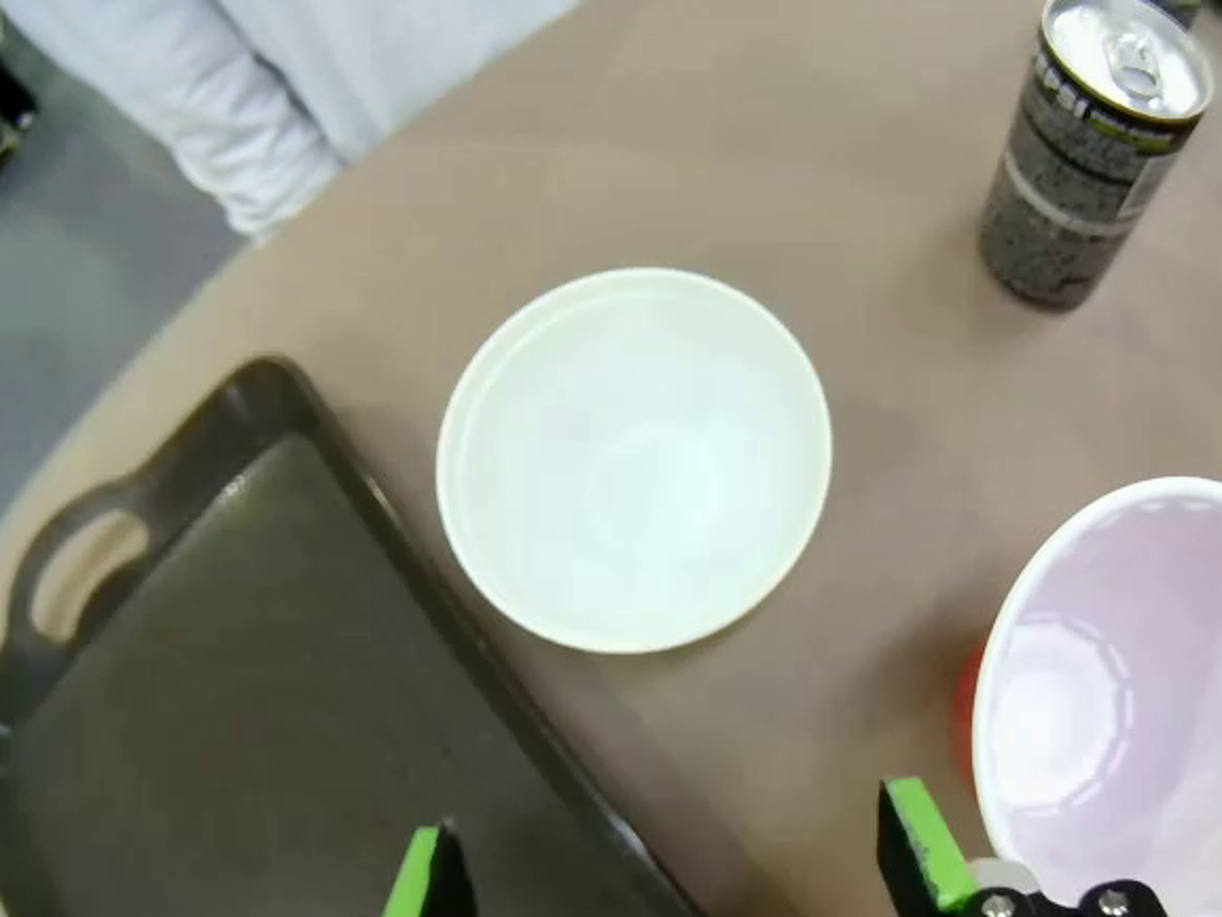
Q1. Does the bowl at <632, 456> fit in 0.058 m of space side to side?
a. No b. Yes
A1. a. No

Q2. How far is the red cup at <1148, 699> located from the bowl at <632, 456>?
a. 0.339 m b. 0.188 m
A2. b. 0.188 m

